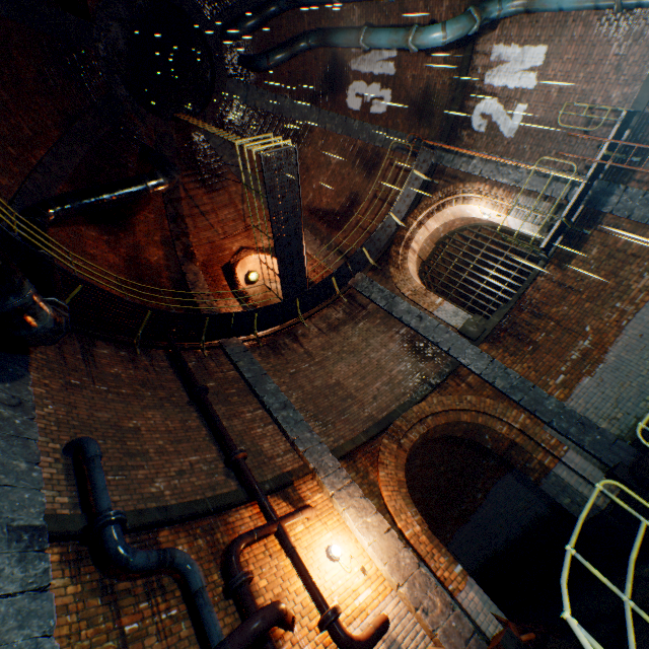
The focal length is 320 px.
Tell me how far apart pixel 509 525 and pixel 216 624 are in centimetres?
1097

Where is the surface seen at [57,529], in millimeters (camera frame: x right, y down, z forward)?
(-3040, 2336, 3691)

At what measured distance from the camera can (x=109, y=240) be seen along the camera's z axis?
10.6 meters

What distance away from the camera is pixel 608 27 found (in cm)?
760

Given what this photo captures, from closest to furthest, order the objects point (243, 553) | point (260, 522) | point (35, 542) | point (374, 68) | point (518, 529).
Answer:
point (35, 542)
point (243, 553)
point (260, 522)
point (518, 529)
point (374, 68)

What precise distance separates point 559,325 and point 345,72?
11934 millimetres

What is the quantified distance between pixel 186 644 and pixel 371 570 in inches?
132

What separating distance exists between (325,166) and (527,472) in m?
13.3

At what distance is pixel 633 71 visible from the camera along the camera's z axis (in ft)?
25.0

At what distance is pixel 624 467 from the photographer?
6832 millimetres

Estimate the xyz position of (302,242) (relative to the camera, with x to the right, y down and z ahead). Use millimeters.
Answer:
(-688, -2577, 10242)

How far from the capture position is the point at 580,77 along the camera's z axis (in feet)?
27.4

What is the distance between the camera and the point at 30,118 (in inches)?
363

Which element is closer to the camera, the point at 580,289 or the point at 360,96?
the point at 580,289

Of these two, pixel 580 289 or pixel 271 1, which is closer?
pixel 580 289

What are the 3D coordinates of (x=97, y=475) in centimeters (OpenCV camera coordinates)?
(-299, 199, 428)

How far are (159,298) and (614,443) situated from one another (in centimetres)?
1305

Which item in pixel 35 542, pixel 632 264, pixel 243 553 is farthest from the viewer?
pixel 632 264

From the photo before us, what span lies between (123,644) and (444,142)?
14.2m

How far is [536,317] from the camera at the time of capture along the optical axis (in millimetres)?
9375

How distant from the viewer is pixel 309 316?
39.7ft

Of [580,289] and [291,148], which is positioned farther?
[580,289]

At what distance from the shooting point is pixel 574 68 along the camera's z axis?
27.5ft
